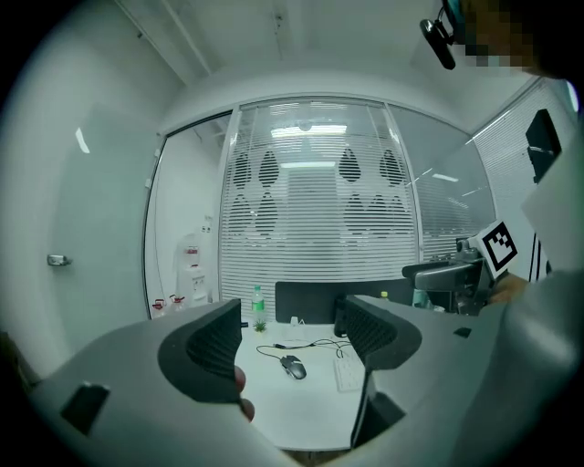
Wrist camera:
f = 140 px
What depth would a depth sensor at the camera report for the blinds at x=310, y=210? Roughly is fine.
31 in.
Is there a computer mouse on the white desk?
Yes, a computer mouse is on the desk.
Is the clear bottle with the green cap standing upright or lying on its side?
Standing upright
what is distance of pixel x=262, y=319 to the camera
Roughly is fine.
It's roughly 24 in from the lens.
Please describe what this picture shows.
The picture shows a wide-angle view past two grey and black gripper jaws toward a white desk with a mouse, cables and a bottle, set in an office room with glass partitions and blinds.
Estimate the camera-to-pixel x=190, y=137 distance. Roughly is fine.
I'd estimate 54 in.
